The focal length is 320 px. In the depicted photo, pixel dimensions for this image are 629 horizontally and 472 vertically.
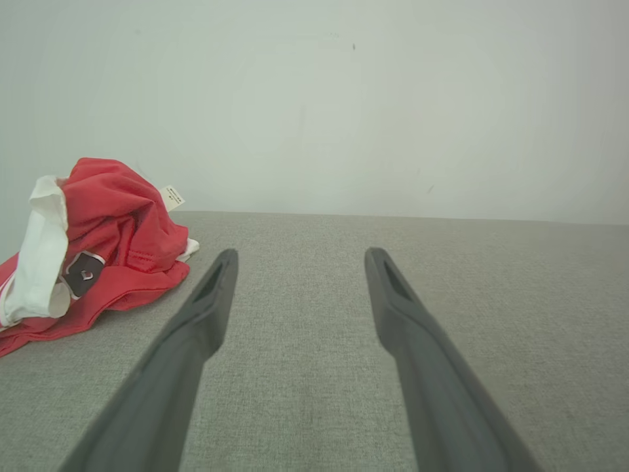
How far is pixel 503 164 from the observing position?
63.8cm

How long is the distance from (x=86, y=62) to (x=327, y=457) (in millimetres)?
682

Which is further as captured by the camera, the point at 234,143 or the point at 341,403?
the point at 234,143

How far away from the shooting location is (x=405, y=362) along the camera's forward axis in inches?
2.93

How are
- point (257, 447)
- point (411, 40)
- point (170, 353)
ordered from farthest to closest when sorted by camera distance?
point (411, 40) > point (257, 447) > point (170, 353)

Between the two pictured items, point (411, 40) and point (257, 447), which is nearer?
point (257, 447)

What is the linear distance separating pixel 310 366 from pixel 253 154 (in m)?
0.463

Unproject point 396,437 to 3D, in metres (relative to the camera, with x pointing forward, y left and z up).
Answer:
(0.189, -0.051, -0.125)

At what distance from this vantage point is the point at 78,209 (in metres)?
0.230

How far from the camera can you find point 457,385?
6.1 centimetres

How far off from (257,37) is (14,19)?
414 millimetres

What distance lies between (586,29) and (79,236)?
81.0 cm

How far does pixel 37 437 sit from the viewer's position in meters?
0.173

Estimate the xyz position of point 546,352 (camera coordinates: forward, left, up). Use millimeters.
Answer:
(251, -187, -94)

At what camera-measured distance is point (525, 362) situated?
0.795 ft

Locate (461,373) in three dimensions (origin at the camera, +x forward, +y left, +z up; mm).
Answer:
(63, -30, -28)

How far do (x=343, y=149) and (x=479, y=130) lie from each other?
257 mm

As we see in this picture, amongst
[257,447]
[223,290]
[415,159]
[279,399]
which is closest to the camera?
[223,290]

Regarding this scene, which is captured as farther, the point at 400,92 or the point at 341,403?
the point at 400,92

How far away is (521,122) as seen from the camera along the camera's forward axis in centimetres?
60.7

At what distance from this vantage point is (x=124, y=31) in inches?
19.90

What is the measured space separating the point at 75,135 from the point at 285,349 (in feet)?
1.985

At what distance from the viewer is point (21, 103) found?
1.751 feet
